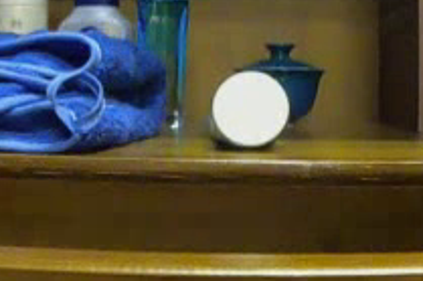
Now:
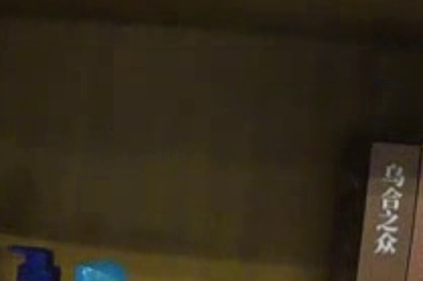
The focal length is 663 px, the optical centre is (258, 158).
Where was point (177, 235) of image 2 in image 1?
out of view
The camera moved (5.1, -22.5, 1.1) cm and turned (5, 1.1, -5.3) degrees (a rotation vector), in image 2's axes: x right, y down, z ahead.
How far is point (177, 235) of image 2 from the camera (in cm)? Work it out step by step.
Match in image 1: out of view, so can't triangulate
Depth by eye ≈ 61.2 cm
